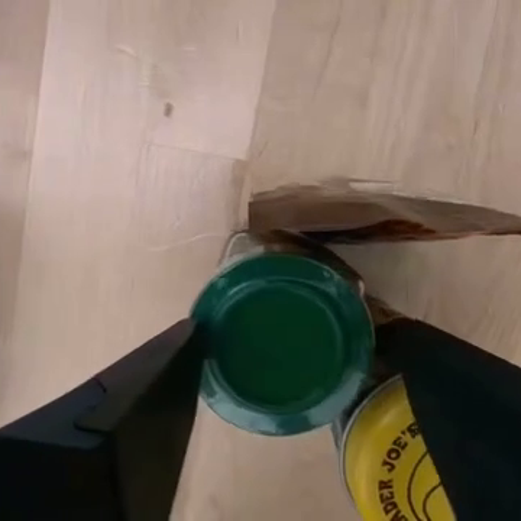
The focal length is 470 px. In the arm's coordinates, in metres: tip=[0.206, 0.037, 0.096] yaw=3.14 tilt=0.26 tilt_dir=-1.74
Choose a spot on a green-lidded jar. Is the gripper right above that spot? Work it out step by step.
Green-lidded jar: at (284, 323)
Where the gripper would land: (300, 347)
Gap right in the image ≈ -0.004 m
Gap up in the image ≈ 0.007 m
Image right, in the arm's axes = (cos(yaw), sin(yaw)) = (cos(3.14), sin(3.14)) = (-1.000, 0.002)
Image up, in the arm's axes = (-sin(yaw), cos(yaw)) = (-0.002, -1.000)
Move = gap right · image right + gap up · image up = -0.004 · (-1.000, 0.002) + 0.007 · (-0.002, -1.000) = (0.004, -0.007) m
New position = tip + move = (0.206, 0.037) + (0.004, -0.007) = (0.210, 0.030) m
Length of the move = √(0.004² + (-0.007)²) = 0.008 m
Lined up (within 0.02 m)? 0.008 < 0.02, so yes
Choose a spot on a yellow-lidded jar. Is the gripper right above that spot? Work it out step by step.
Yellow-lidded jar: at (387, 465)
Where the gripper would land: (300, 347)
Gap right in the image ≈ 0.021 m
Gap up in the image ≈ -0.028 m
Image right, in the arm's axes = (cos(yaw), sin(yaw)) = (cos(3.14), sin(3.14)) = (-1.000, 0.002)
Image up, in the arm's axes = (-sin(yaw), cos(yaw)) = (-0.002, -1.000)
Move = gap right · image right + gap up · image up = 0.021 · (-1.000, 0.002) + (-0.028) · (-0.002, -1.000) = (-0.021, 0.028) m
New position = tip + move = (0.206, 0.037) + (-0.021, 0.028) = (0.185, 0.065) m
Length of the move = √((-0.021)² + 0.028²) = 0.035 m
Lined up (within 0.02 m)? 0.035 ≥ 0.02, so no
